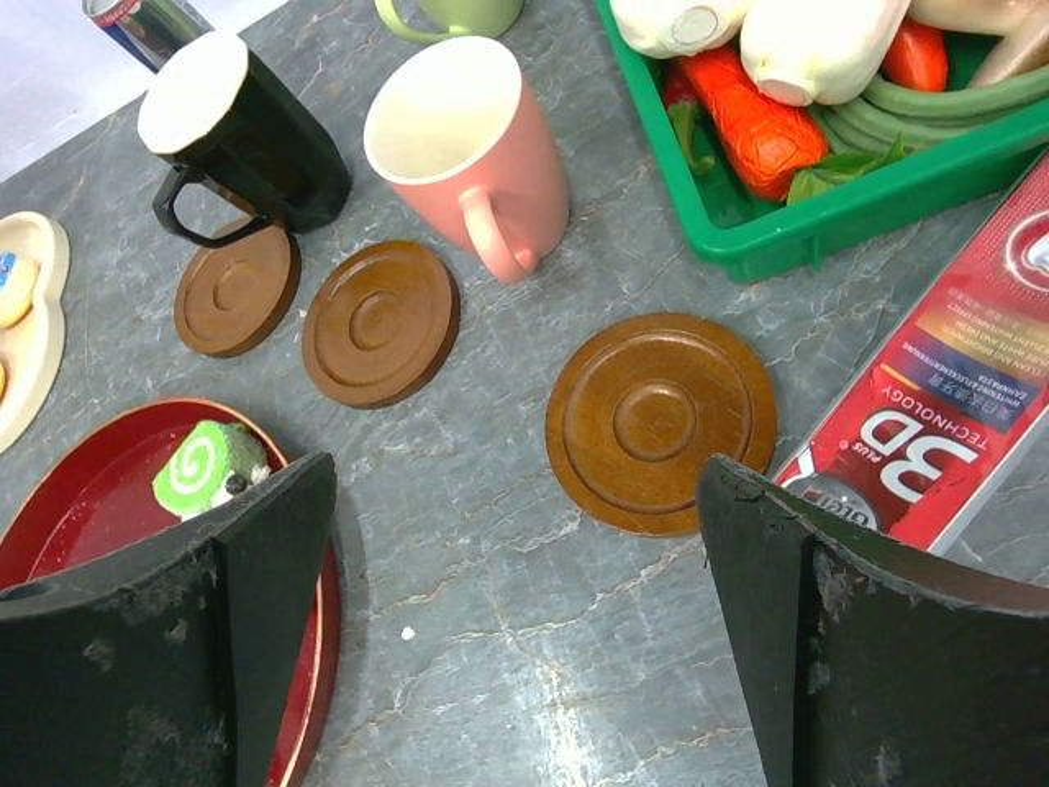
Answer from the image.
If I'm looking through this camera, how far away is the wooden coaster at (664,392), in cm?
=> 31.0 centimetres.
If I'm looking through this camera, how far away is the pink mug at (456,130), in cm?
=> 33.3 centimetres.
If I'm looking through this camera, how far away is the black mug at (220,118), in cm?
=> 34.9 centimetres.
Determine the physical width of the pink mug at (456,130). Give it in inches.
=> 2.9 inches.
